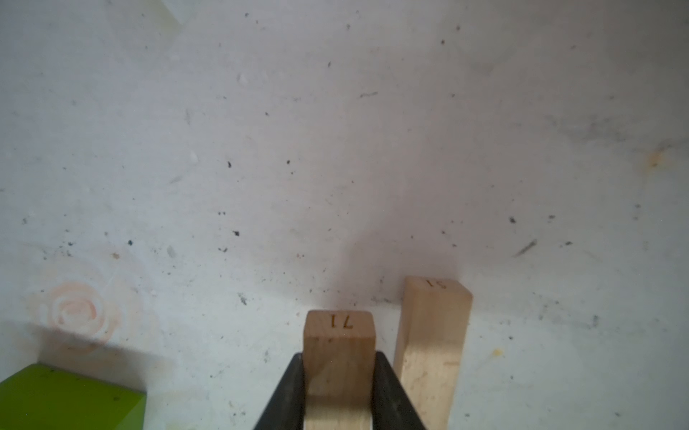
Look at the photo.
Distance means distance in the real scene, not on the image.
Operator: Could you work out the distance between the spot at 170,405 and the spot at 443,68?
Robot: Close to 20.3 cm.
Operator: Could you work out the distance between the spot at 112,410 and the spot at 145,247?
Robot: Close to 7.6 cm.
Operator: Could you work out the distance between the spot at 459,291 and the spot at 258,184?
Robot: Close to 9.6 cm.
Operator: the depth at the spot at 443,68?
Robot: The spot at 443,68 sits about 9.7 cm away.
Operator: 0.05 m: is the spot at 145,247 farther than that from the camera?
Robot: yep
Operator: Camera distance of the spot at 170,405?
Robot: 12.9 cm or so.
